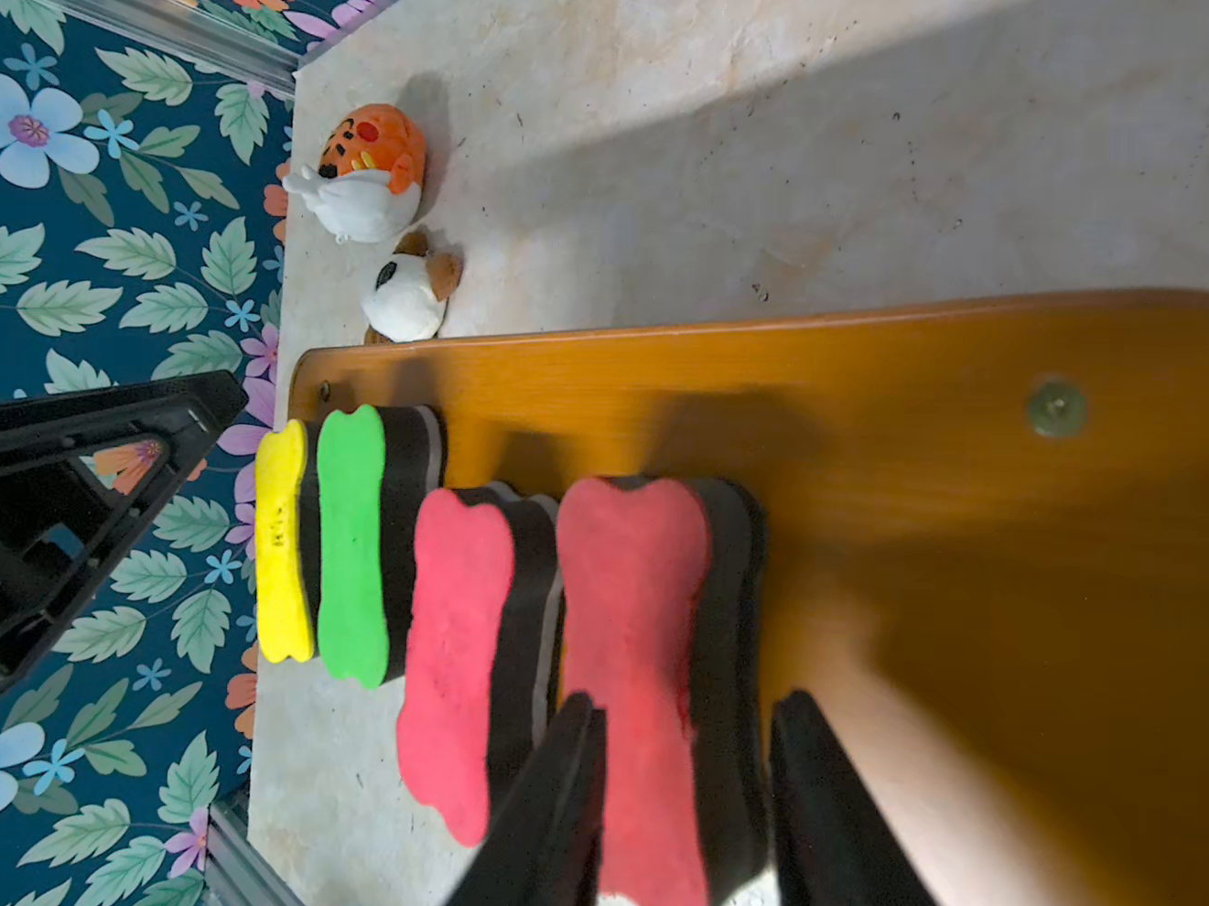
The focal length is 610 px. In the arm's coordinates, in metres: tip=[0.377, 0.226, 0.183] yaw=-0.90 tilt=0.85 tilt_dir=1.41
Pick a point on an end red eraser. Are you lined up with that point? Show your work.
End red eraser: pixel (631, 599)
Where the gripper would land if it went straight down: (708, 704)
Gap right in the image ≈ -0.012 m
Gap up in the image ≈ 0.015 m
Image right, in the arm's axes = (cos(yaw), sin(yaw)) = (cos(-0.90), sin(-0.90)) = (0.622, -0.783)
Image up, in the arm's axes = (-sin(yaw), cos(yaw)) = (0.783, 0.622)
Move = gap right × image right + gap up × image up = -0.012 × (0.622, -0.783) + 0.015 × (0.783, 0.622) = (0.004, 0.019) m
New position = tip + move = (0.377, 0.226) + (0.004, 0.019) = (0.381, 0.245) m
Length of the move = √(0.004² + 0.019²) = 0.019 m
Lined up (within 0.02 m)? 0.019 < 0.02, so yes
